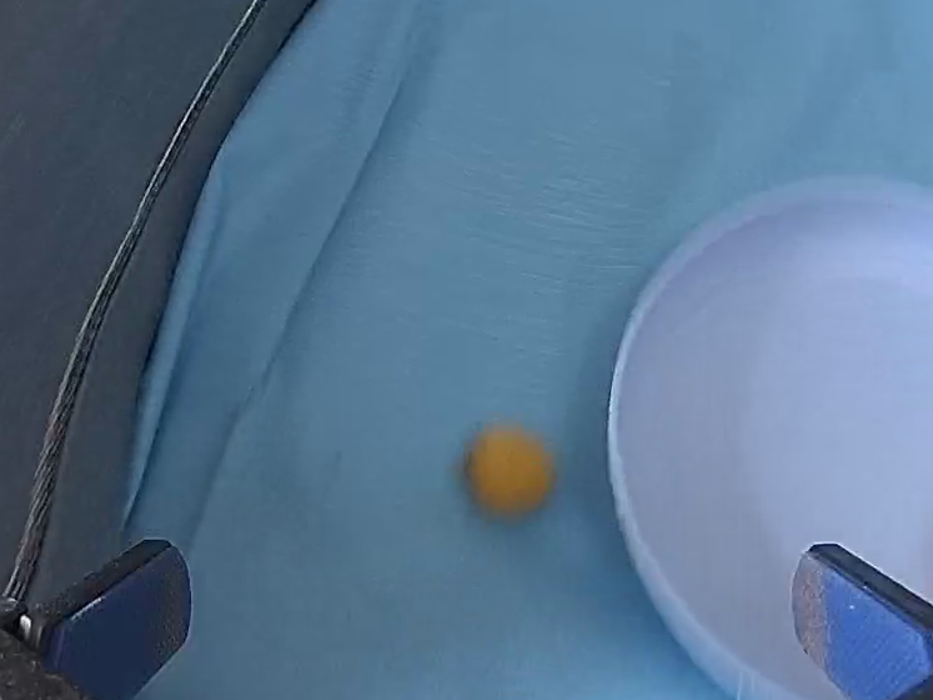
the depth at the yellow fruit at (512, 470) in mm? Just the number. 283
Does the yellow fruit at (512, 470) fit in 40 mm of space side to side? Yes.
